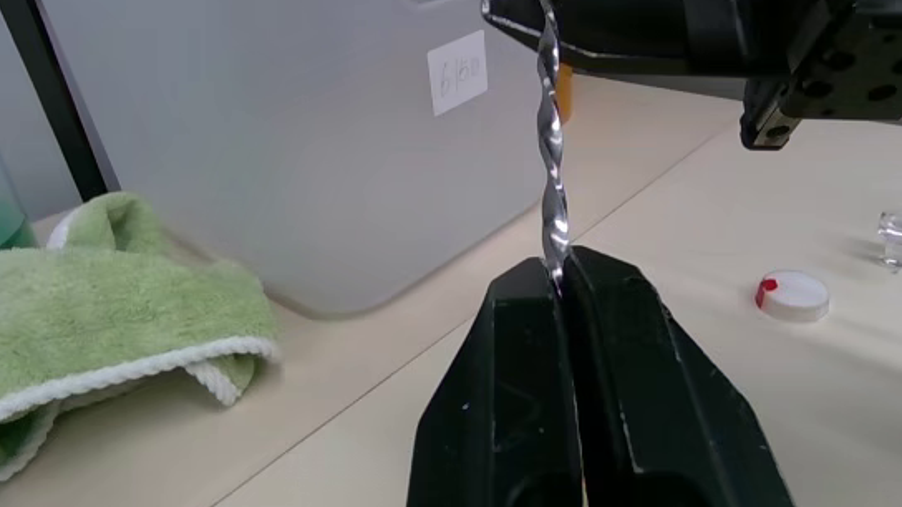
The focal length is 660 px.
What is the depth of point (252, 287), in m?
0.376
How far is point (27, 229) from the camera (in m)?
0.433
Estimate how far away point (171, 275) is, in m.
0.345
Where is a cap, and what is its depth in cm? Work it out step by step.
Pixel: (791, 295)
Opposite edges: (756, 289), (827, 303)
Size in the image = sqrt((827 - 756)^2 + (303 - 289)^2) = 72 px
Physical size: about 3.9 cm
Distance = focal length * physical size / size in the image = 660 * 3.9 / 72 = 35.8 cm
